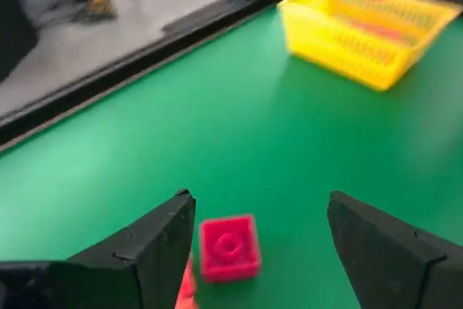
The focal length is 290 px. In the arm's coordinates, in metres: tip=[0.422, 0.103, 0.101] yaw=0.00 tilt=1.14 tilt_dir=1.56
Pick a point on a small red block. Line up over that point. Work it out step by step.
Small red block: pixel (229, 247)
Where the gripper would land: (250, 294)
Error right in the picture ~ -0.013 m
Error up in the picture ~ 0.021 m
Picture right, in the arm's axes = (cos(yaw), sin(yaw)) = (cos(0.00), sin(0.00)) = (1.000, 0.000)
Picture up, in the arm's axes = (-sin(yaw), cos(yaw)) = (0.000, 1.000)
Move = error right * picture right + error up * picture up = -0.013 * (1.000, 0.000) + 0.021 * (0.000, 1.000) = (-0.013, 0.021) m
Target = tip + move = (0.422, 0.103) + (-0.013, 0.021) = (0.409, 0.124) m
Distance to move = sqrt((-0.013)**2 + 0.021**2) = 0.025 m
Lined up before moving (within 0.02 m)? 0.025 >= 0.02, so no
